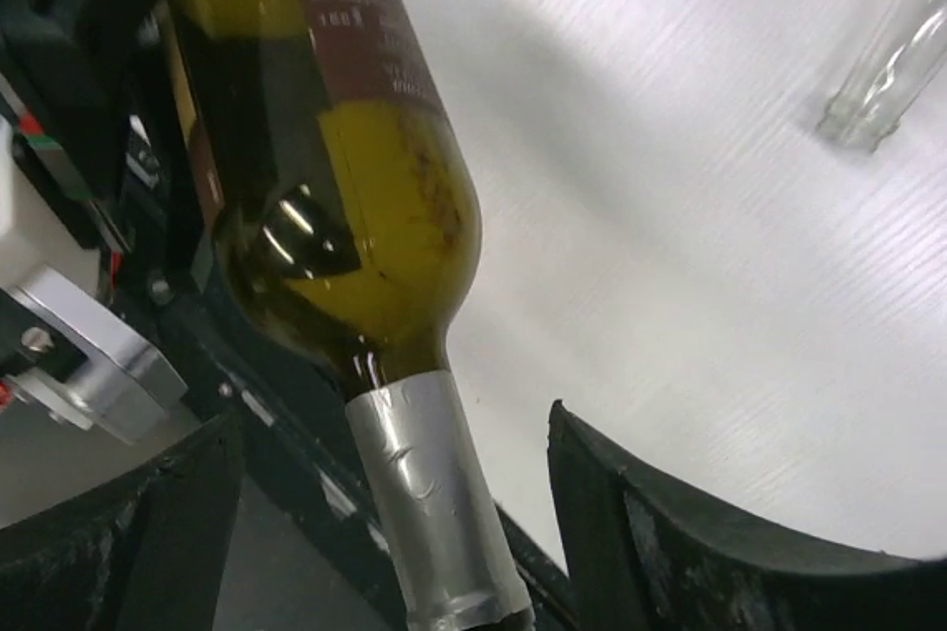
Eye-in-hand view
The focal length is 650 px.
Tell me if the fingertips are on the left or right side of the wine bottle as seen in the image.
right

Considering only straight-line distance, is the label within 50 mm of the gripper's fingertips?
Nope.

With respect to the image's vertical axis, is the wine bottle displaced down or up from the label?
down

